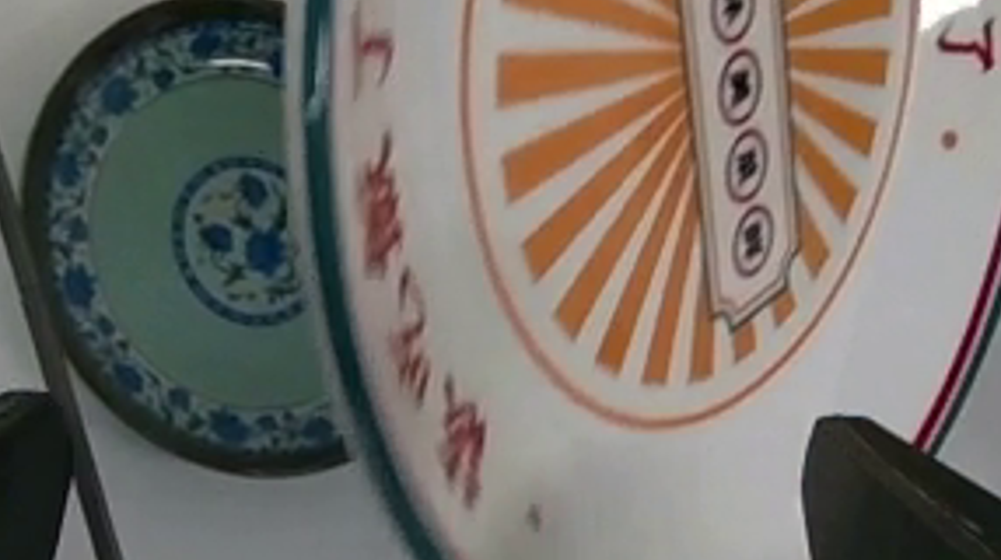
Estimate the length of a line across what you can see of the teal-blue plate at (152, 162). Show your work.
True size ~ 13.5 cm
Edge pixels: (139, 13), (204, 463)
Size in pixels = sqrt((204 - 139)**2 + (463 - 13)**2) = 455 px
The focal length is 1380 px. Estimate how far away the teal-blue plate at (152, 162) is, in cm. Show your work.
Distance from the camera = focal length * true size / size in pixels = 1380 * 13.5 / 455 = 40.9 cm
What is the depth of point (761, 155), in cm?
23.1
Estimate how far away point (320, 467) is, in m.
0.42
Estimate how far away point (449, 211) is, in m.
0.18
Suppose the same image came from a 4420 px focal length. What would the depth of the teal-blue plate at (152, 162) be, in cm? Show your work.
Distance from the camera = focal length * true size / size in pixels = 4420 * 13.5 / 455 = 131.1 cm
